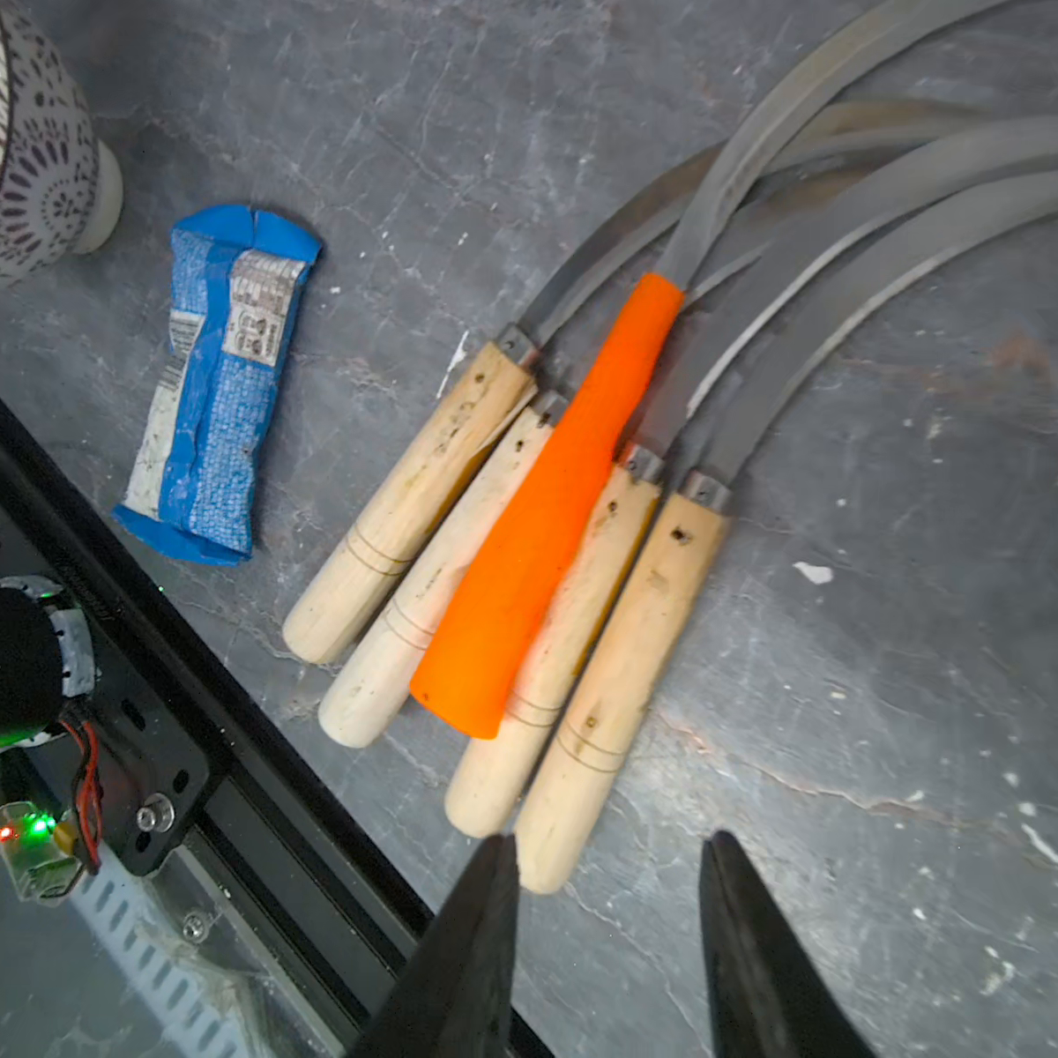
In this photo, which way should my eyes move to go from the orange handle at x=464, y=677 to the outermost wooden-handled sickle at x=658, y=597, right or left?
Right.
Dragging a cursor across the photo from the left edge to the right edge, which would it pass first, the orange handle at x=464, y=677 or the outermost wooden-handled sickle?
The orange handle.
